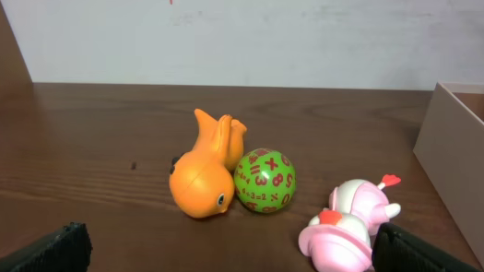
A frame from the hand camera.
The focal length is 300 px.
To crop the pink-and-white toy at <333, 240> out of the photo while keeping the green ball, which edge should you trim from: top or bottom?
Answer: bottom
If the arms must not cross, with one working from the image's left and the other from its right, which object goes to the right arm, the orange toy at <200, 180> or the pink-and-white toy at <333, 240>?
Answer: the pink-and-white toy
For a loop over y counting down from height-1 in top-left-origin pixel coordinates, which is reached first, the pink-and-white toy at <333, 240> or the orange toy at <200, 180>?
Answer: the pink-and-white toy
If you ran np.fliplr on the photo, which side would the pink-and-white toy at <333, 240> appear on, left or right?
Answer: left
